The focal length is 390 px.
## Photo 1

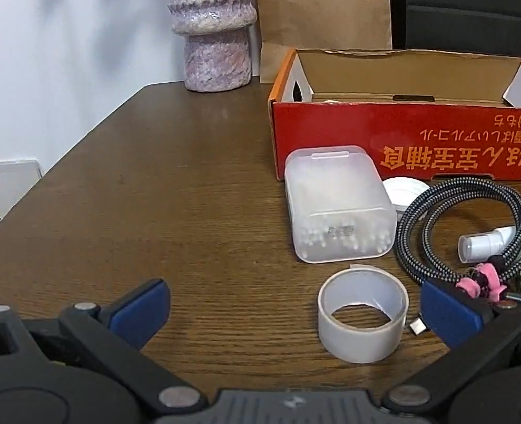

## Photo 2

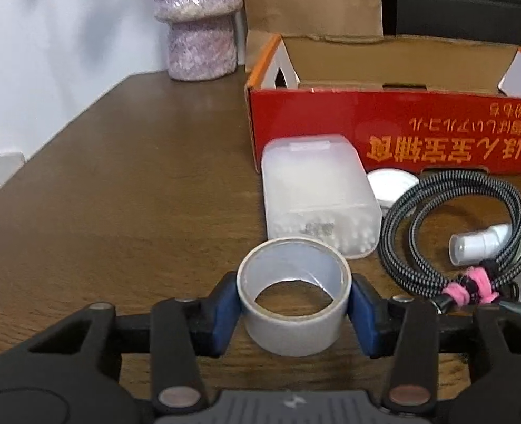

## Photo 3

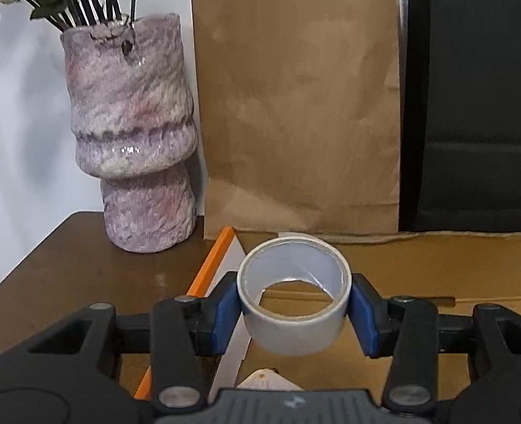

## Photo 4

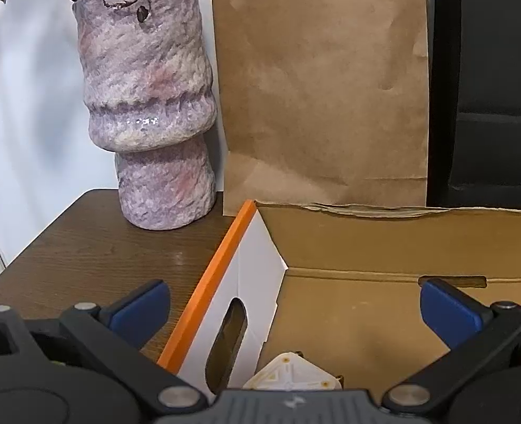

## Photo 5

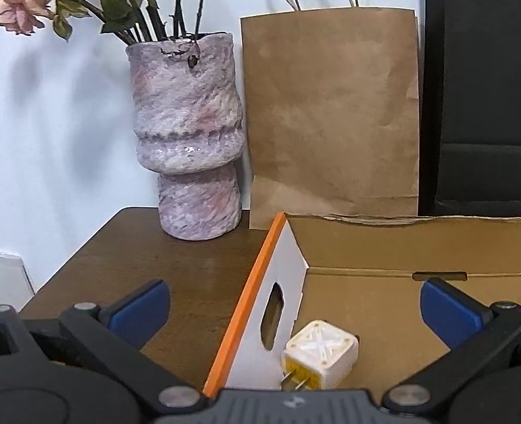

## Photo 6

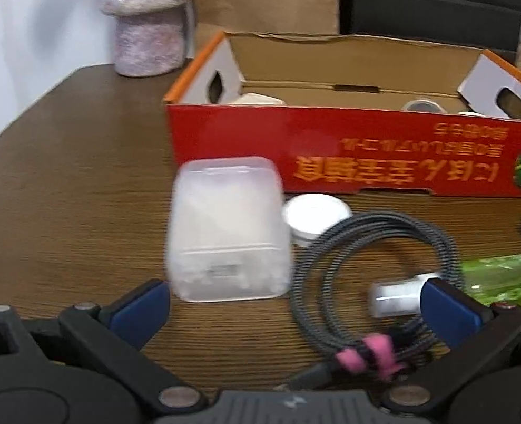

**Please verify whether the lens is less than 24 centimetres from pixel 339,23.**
nope

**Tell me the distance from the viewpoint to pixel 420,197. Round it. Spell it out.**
twenty-eight centimetres

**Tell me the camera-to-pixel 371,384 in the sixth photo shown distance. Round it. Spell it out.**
seventeen centimetres

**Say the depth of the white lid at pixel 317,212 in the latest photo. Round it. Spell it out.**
twenty-five centimetres

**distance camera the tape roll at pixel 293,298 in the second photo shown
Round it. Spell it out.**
twenty-one centimetres

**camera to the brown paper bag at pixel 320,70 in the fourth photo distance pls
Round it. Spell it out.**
thirty-four centimetres

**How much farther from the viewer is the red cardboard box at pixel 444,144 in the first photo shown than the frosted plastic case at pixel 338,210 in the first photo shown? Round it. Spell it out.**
six centimetres

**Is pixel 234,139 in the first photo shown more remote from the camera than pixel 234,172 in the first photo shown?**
yep

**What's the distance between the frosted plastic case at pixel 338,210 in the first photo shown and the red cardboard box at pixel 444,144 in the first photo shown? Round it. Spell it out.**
thirteen centimetres

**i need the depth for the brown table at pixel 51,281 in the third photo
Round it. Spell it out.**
thirty-eight centimetres

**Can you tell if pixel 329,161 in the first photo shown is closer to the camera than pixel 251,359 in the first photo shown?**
nope

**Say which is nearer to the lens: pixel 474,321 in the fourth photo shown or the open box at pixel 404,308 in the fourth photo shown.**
pixel 474,321 in the fourth photo shown

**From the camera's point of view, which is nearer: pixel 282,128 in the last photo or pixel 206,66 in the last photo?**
pixel 282,128 in the last photo

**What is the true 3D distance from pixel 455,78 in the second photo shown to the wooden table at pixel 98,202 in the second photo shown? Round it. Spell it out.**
forty-five centimetres

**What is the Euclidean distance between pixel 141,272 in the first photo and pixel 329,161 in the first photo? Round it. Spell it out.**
fifteen centimetres

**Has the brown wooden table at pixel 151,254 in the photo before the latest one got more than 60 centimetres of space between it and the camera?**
nope

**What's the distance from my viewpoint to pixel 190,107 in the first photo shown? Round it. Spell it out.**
fifty-four centimetres

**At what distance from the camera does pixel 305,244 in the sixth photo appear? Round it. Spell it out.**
twenty-four centimetres

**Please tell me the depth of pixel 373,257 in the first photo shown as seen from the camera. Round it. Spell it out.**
twenty-five centimetres

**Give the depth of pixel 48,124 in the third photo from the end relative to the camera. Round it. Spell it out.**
fifty-two centimetres

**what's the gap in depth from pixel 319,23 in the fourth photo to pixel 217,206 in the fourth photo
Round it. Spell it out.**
thirteen centimetres

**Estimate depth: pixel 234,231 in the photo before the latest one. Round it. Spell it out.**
fifty-one centimetres

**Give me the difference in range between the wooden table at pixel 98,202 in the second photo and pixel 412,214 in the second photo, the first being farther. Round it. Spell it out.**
seven centimetres

